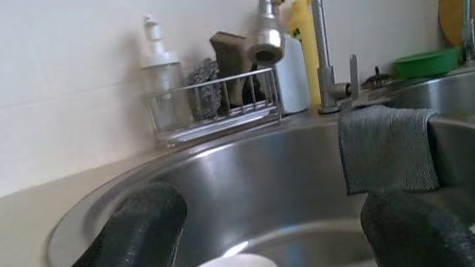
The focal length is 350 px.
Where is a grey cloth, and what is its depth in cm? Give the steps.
Location: (385, 146)
Edges: (341, 151), (429, 147)
Span in the image = sqrt((429 - 341)^2 + (151 - 147)^2) = 88 px
True span: about 12.1 cm
Depth = focal length * true span / span in the image = 350 * 12.1 / 88 = 48.1 cm
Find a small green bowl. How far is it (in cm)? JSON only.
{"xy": [410, 65], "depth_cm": 73.6}
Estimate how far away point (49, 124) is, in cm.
47.7
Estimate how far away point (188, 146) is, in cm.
49.9
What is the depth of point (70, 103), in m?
0.49
